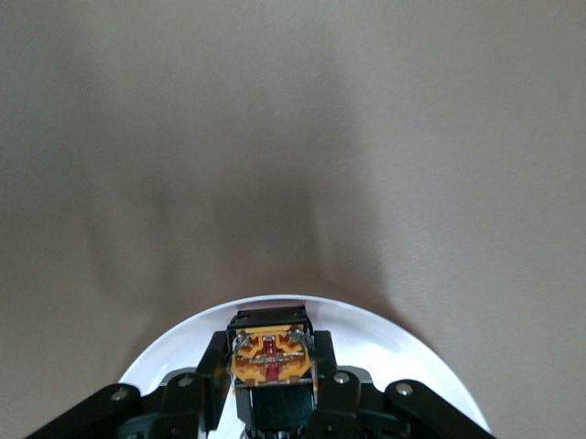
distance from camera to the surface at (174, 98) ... 173 mm.
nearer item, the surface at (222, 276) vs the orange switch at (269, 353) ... The orange switch at (269, 353).
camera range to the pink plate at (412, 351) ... 160 mm.
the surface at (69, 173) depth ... 176 mm.
